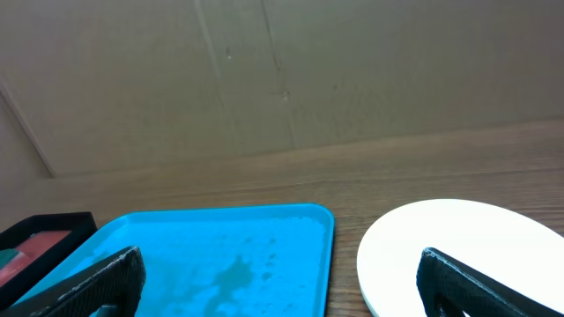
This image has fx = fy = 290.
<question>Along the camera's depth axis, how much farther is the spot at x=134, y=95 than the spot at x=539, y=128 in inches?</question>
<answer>Around 9.3in deeper.</answer>
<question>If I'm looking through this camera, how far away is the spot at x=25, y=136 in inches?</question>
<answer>I'd estimate 35.1in.</answer>
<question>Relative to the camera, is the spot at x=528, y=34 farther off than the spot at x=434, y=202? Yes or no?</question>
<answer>Yes</answer>
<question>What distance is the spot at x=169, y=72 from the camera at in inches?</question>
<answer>Somewhere near 26.1in.</answer>
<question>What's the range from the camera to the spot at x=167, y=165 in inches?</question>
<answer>About 30.3in.</answer>
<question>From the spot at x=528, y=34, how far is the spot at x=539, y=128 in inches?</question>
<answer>The distance is about 6.1in.</answer>
